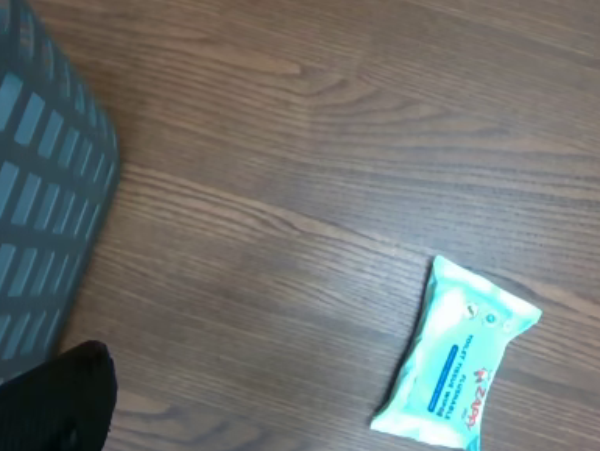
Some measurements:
how far is the teal wipes packet at pixel 474,316 away from the gripper tips
Reply in plain English.
About 294 millimeters from the teal wipes packet at pixel 474,316.

